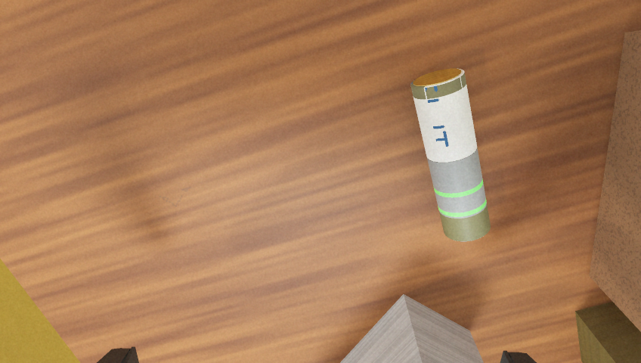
Q: What's the depth to the battery located at column 452, row 153 in metres? Just the number.
A: 0.116
Q: how far away is the cube located at column 607, row 336 from the battery located at column 452, row 153
Measure in metres. Just the number.
A: 0.091
Q: Depth of the cube located at column 607, row 336 from the viewer in metres? Just the number.
A: 0.145
Q: Looking from the camera, how much further away is the surface at column 344, row 276 than the surface at column 340, row 93 in metres? Just the number.
A: 0.027
Q: Length of the straight line joining the surface at column 260, row 29 and the surface at column 636, row 72 in metres? Just the number.
A: 0.102
Q: Please compute the straight-line distance between the surface at column 131, row 170 and the surface at column 503, row 58. Measure in metres. Just the number.
A: 0.116
